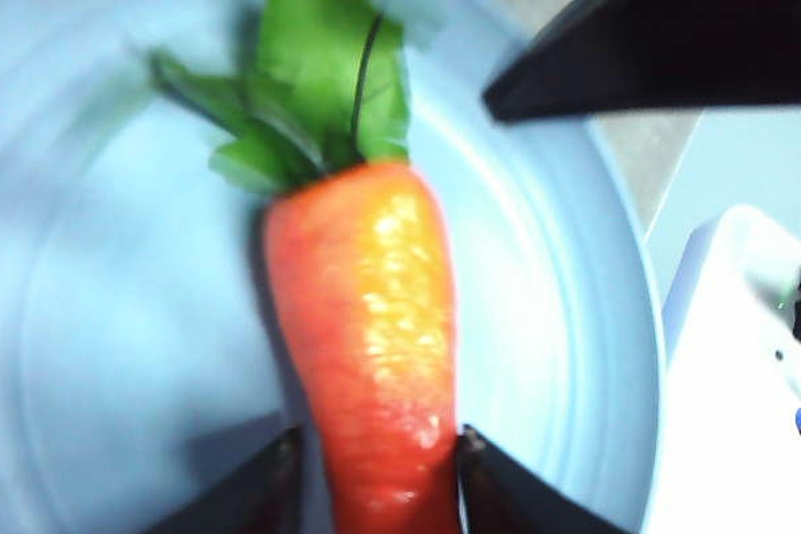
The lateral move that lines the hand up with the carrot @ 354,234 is 0.5 cm to the left.
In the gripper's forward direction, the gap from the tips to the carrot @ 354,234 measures 0.7 cm.
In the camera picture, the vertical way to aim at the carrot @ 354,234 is up.
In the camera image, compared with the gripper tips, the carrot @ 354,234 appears higher.
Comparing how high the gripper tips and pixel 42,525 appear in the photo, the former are higher.
